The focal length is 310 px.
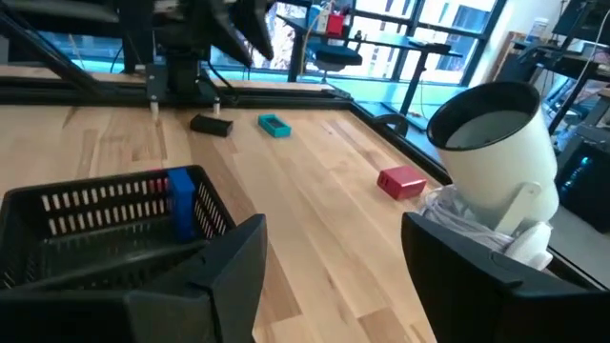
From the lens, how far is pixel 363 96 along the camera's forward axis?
12.322 feet

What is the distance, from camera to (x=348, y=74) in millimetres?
3922

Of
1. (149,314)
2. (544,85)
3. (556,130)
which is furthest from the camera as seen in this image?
(544,85)

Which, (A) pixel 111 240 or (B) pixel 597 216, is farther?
(B) pixel 597 216

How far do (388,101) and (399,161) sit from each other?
347.6 cm

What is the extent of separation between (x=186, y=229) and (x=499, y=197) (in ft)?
1.039

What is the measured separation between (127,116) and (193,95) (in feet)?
0.384

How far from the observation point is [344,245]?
342 millimetres

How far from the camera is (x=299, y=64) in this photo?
2.504 meters

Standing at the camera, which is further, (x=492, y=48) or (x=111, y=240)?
(x=492, y=48)

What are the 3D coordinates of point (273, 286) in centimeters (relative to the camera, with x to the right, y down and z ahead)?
(-3.5, 10.4, 27.9)

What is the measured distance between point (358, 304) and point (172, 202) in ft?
0.649

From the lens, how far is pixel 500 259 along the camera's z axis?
0.070 meters

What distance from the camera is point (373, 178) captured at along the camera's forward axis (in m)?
0.479

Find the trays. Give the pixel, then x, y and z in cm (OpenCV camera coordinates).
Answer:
[95,229], at (-20.2, 5.4, 28.7)

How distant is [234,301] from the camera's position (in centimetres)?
7.2

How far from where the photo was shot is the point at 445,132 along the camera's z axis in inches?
14.28

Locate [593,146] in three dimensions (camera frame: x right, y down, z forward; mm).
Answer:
(2143, -191, 2322)
